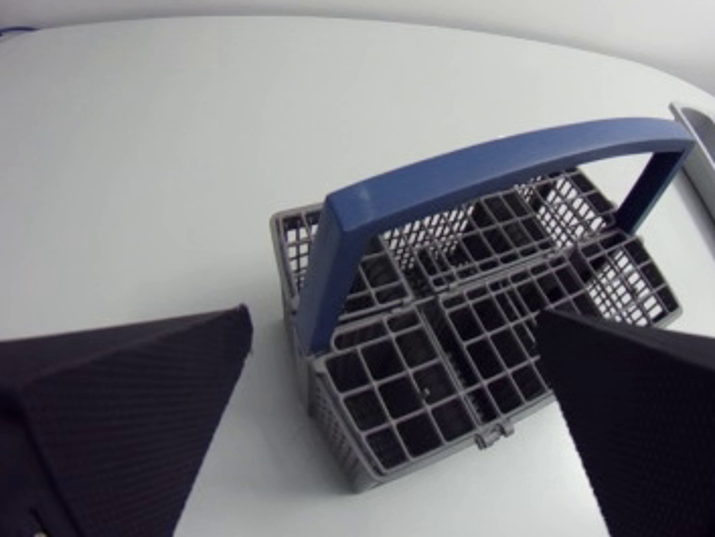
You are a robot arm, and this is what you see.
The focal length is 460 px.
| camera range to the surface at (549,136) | 16 centimeters |
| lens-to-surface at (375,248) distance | 24 centimeters |
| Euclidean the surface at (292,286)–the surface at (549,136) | 14 centimeters |
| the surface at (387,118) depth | 49 centimeters |
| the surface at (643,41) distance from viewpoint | 66 centimeters |
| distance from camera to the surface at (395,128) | 48 centimeters |
